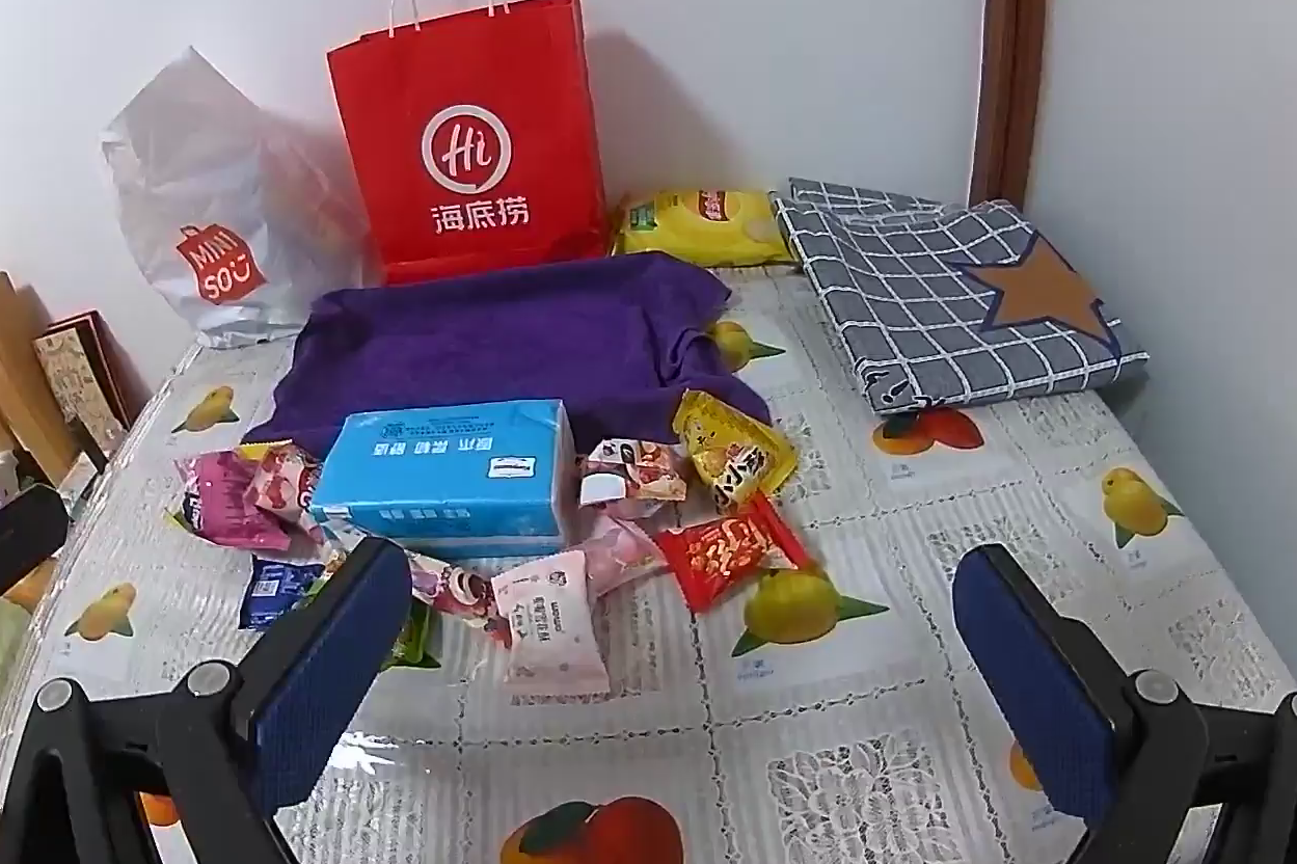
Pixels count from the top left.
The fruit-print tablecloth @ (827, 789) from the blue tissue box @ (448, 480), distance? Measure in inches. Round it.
10 inches.

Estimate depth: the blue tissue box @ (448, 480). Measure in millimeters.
341 millimeters.

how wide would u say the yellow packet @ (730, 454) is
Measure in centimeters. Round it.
5 centimeters.

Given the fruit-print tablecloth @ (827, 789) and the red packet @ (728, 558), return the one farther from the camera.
The red packet.

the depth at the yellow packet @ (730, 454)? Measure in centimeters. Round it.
38 centimeters.

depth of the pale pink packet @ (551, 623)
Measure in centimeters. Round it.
30 centimeters.

